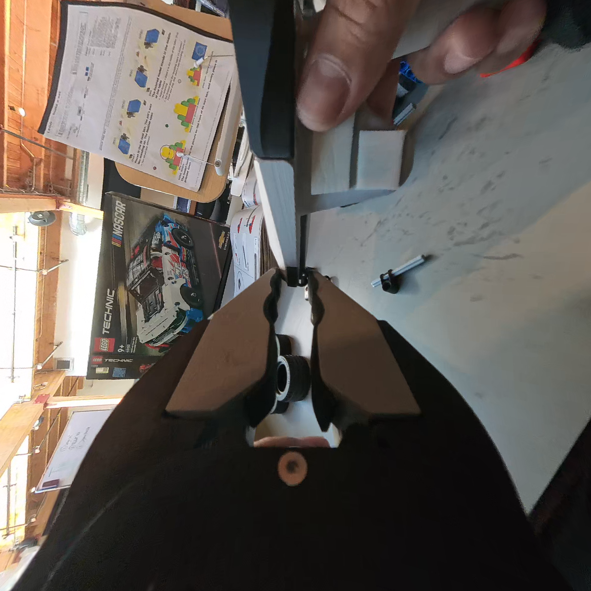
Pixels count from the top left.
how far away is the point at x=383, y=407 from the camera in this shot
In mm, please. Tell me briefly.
The point at x=383, y=407 appears at a camera distance of 65 millimeters.
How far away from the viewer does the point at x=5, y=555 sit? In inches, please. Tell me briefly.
The point at x=5, y=555 is at a depth of 186.6 inches.
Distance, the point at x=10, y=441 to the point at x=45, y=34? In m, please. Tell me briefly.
The Euclidean distance from the point at x=10, y=441 to the point at x=45, y=34 measures 7.235 meters.
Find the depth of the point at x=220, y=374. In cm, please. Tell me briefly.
Looking through the camera, the point at x=220, y=374 is about 7.4 centimeters away.
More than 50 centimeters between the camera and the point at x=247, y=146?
Yes.
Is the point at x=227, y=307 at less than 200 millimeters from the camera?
Yes.
